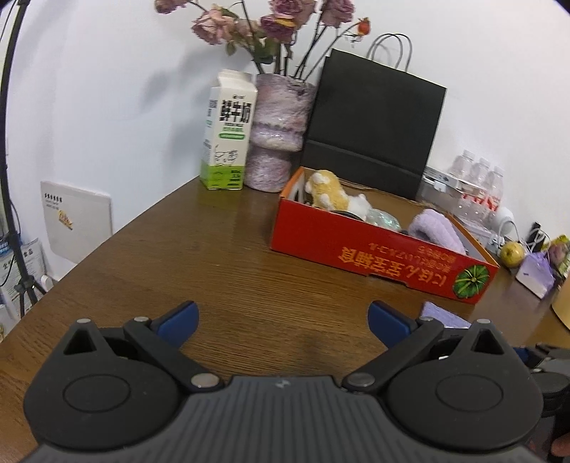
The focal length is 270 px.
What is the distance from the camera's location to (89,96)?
0.564 m

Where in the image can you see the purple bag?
(444,315)

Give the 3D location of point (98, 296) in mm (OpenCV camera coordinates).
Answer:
(-168, 53, 194)

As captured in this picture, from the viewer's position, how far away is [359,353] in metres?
0.209

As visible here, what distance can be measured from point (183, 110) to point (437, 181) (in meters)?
0.624

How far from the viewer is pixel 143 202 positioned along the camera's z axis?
700 mm

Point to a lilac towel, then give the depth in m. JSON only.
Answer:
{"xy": [436, 228], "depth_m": 0.317}

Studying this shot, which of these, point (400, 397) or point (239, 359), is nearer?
point (400, 397)

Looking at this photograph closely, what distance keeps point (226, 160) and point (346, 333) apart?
1.221 feet

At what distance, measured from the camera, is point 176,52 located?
0.514 metres

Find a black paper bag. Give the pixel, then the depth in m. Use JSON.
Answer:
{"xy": [374, 120], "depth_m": 0.458}

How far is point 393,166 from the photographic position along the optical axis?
48.7 cm

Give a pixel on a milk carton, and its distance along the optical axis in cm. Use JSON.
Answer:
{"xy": [228, 131], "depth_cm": 44.5}

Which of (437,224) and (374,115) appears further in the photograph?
(374,115)

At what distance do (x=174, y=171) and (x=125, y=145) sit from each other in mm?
181

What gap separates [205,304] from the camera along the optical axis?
226 mm

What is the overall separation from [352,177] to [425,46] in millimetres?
405

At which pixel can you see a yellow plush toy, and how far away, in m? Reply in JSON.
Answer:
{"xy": [326, 188], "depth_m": 0.435}

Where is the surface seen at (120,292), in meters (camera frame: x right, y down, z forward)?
(-0.151, 0.050, 0.208)

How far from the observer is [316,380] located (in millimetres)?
60

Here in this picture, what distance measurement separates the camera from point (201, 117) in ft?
1.926

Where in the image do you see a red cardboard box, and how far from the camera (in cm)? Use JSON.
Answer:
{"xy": [374, 256], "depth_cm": 30.9}

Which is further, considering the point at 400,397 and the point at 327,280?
the point at 327,280
